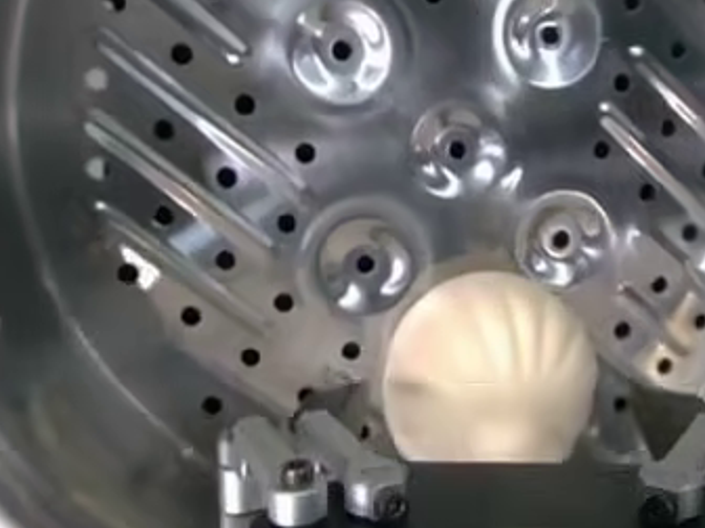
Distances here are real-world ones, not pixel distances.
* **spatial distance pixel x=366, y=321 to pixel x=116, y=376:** 3.4 inches
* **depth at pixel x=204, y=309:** 10.1 inches
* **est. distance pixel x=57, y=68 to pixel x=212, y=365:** 4.4 inches
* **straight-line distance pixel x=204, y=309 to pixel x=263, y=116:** 2.8 inches
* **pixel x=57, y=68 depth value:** 9.1 inches
